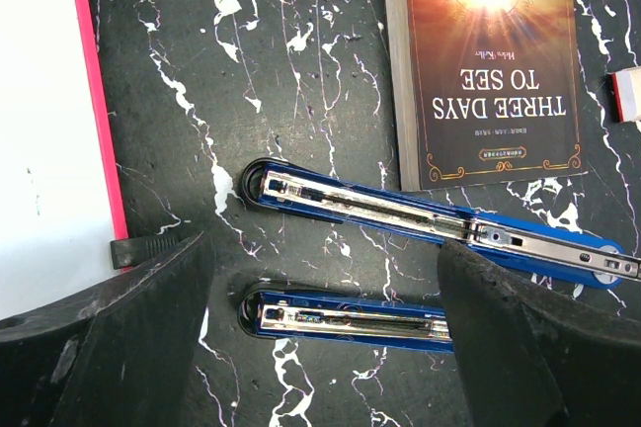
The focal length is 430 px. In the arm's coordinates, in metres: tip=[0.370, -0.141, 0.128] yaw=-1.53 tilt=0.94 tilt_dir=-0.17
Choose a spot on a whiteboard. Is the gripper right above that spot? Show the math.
Whiteboard: at (15, 214)
Spot straight below the gripper: (273, 229)
Error right in the image ≈ -0.112 m
Error up in the image ≈ 0.011 m
Image right, in the arm's axes = (cos(yaw), sin(yaw)) = (cos(-1.53), sin(-1.53)) = (0.041, -0.999)
Image up, in the arm's axes = (-sin(yaw), cos(yaw)) = (0.999, 0.041)
Move = error right × image right + error up × image up = -0.112 × (0.041, -0.999) + 0.011 × (0.999, 0.041) = (0.006, 0.112) m
New position = tip + move = (0.370, -0.141) + (0.006, 0.112) = (0.376, -0.029) m
Distance to move = √(0.006² + 0.112²) = 0.112 m
Lined up (within 0.02 m)? 0.112 ≥ 0.02, so no
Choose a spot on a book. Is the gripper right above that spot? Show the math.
Book: at (480, 12)
Spot straight below the gripper: (273, 229)
Error right in the image ≈ 0.133 m
Error up in the image ≈ 0.142 m
Image right, in the arm's axes = (cos(yaw), sin(yaw)) = (cos(-1.53), sin(-1.53)) = (0.041, -0.999)
Image up, in the arm's axes = (-sin(yaw), cos(yaw)) = (0.999, 0.041)
Move = error right × image right + error up × image up = 0.133 × (0.041, -0.999) + 0.142 × (0.999, 0.041) = (0.147, -0.127) m
New position = tip + move = (0.370, -0.141) + (0.147, -0.127) = (0.517, -0.268) m
Distance to move = √(0.147² + (-0.127)²) = 0.194 m
Lined up (within 0.02 m)? 0.194 ≥ 0.02, so no
